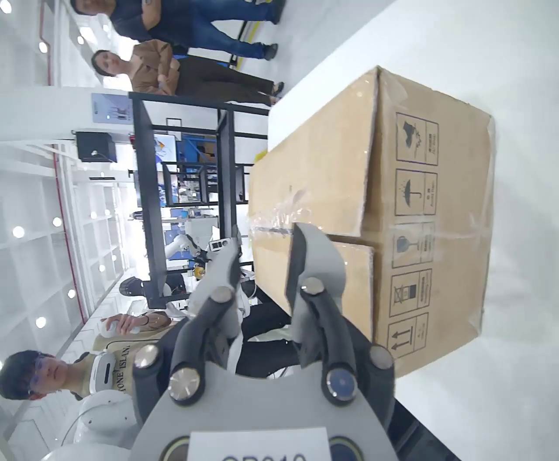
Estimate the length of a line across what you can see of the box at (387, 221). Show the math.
Actual size ≈ 35.5 cm
Opposite edges: (249, 215), (492, 226)
Size in the image = sqrt((492 - 249)^2 + (226 - 215)^2) = 243 px
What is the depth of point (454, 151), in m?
0.176
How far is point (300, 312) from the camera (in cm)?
8.2
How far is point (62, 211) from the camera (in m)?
4.094
